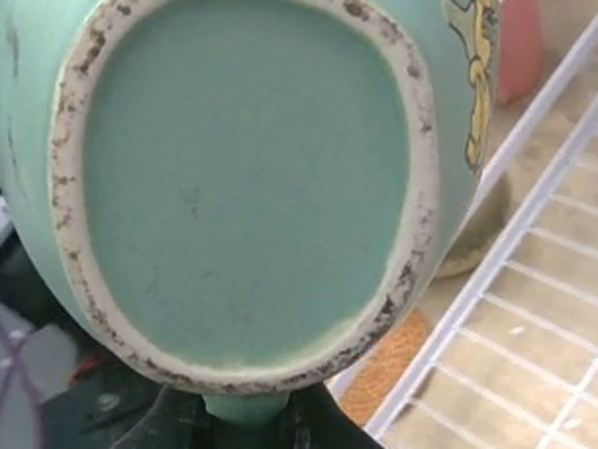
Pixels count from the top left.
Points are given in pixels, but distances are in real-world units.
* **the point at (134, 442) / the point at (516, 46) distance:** 519 millimetres
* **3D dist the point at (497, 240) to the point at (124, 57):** 436 millimetres
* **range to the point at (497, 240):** 488 millimetres
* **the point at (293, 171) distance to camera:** 81 millimetres
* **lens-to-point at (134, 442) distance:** 94 millimetres
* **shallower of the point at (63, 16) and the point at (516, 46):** The point at (63, 16)
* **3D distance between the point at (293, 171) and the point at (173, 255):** 16 millimetres
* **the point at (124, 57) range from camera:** 75 millimetres
